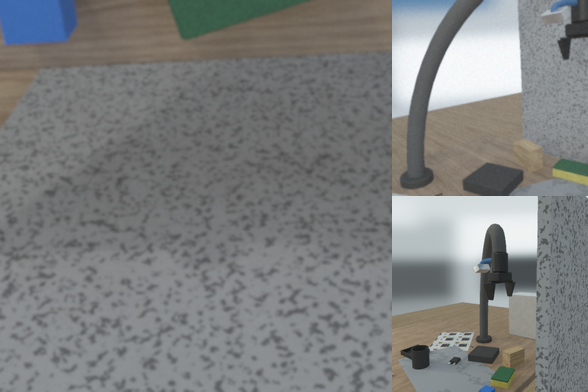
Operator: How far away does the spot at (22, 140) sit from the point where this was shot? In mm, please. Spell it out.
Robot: Seven hundred eighty-six millimetres
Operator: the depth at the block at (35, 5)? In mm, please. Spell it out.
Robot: Three hundred fifty-eight millimetres
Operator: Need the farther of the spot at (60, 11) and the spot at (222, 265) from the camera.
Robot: The spot at (222, 265)
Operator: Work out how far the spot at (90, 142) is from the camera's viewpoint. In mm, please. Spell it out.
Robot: Seven hundred seventy millimetres
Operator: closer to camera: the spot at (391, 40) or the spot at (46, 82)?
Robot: The spot at (391, 40)
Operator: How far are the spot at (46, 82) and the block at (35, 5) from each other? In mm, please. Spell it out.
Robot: Six hundred seven millimetres
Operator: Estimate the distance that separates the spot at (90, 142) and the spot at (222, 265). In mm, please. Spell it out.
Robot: Two hundred eighty-seven millimetres
